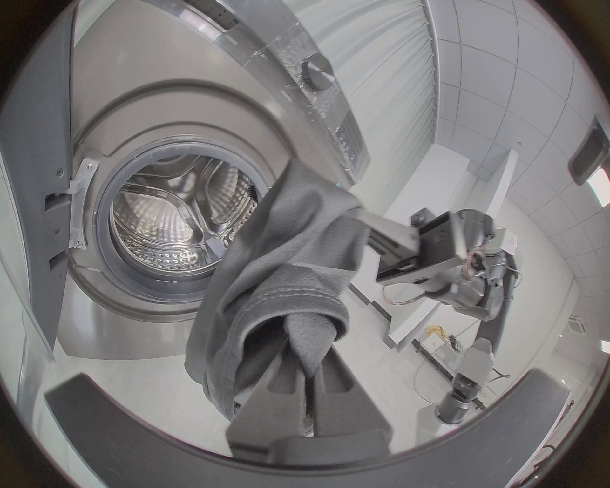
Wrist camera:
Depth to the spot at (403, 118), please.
Approx. 123.9 cm.

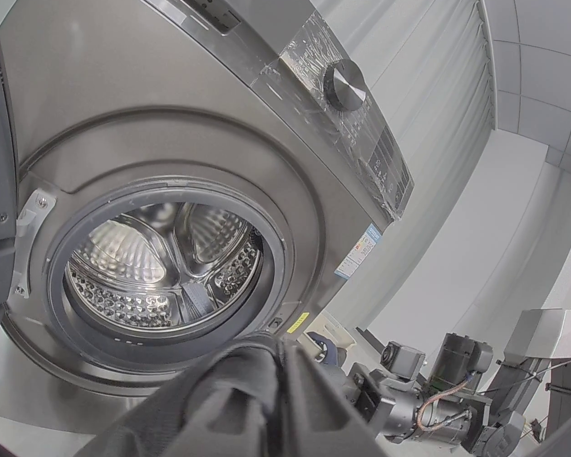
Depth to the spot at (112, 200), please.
Approx. 18.5 cm.

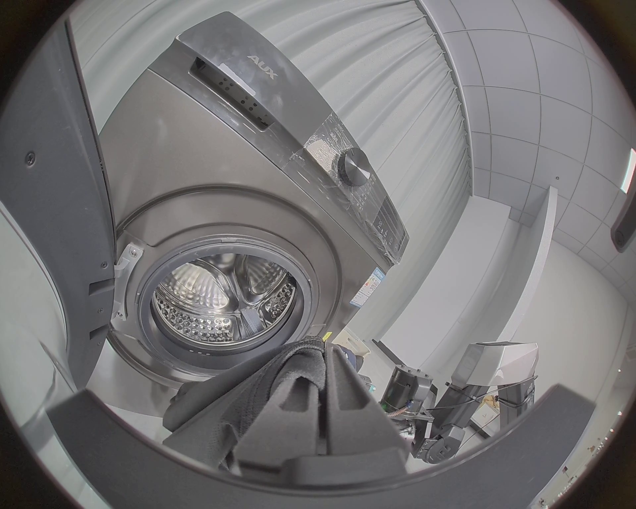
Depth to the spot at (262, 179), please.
Approx. 20.1 cm.

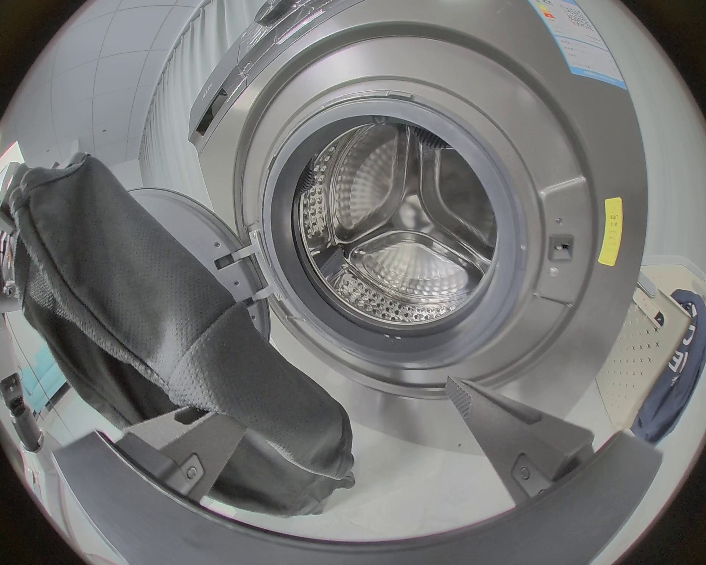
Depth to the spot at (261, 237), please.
Approx. 29.5 cm.

